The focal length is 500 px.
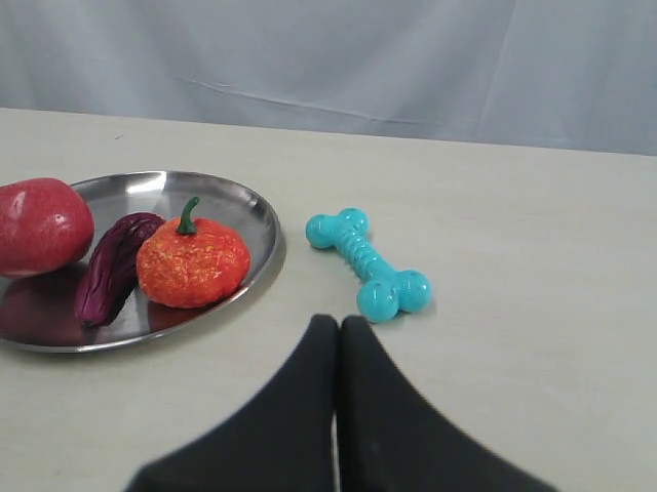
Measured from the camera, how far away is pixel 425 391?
328mm

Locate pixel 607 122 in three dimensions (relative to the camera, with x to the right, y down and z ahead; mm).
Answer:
(480, -179, 877)

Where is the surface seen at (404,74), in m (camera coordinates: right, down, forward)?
(0.145, -0.284, 0.948)

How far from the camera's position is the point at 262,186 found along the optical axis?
56.2 centimetres

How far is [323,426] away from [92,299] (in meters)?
0.34

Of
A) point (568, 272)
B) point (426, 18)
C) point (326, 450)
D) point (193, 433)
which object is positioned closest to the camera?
point (326, 450)

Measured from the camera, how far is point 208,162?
61.2 centimetres

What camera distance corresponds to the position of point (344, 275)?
1.410 feet

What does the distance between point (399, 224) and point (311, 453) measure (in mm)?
444

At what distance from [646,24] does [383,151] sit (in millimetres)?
475

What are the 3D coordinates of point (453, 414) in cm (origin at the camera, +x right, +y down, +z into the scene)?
(7.8, 11.6, 31.4)

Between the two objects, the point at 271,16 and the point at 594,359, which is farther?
the point at 271,16

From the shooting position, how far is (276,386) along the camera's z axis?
0.08 meters

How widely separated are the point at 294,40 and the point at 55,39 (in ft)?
1.36

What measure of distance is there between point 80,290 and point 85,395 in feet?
0.26

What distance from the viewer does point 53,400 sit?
32.1 cm

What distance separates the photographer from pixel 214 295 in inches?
14.51

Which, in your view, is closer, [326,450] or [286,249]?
[326,450]

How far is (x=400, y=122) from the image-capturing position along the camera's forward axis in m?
1.00

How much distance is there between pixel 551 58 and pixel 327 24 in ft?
1.27

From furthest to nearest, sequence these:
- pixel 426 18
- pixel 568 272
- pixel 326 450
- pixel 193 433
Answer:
pixel 426 18 > pixel 568 272 > pixel 193 433 > pixel 326 450

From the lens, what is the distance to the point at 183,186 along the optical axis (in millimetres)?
526

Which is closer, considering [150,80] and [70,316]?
[70,316]
